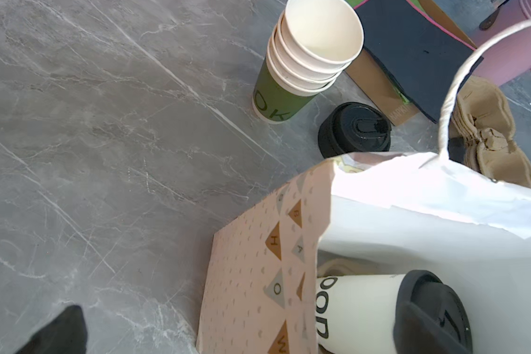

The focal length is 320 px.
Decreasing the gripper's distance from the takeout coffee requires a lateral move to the right.
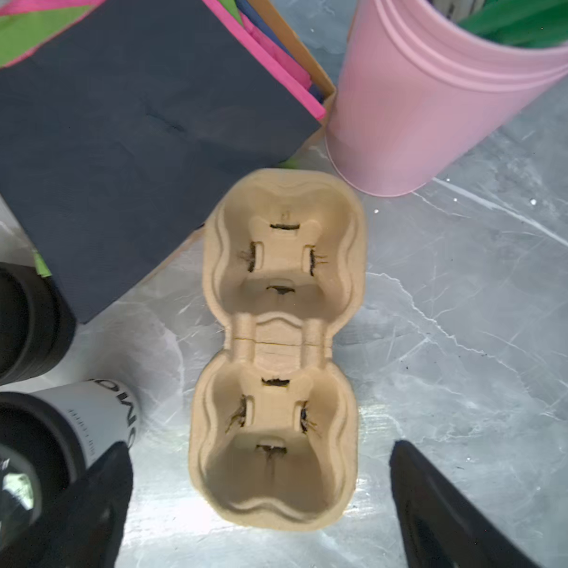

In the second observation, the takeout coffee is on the left.
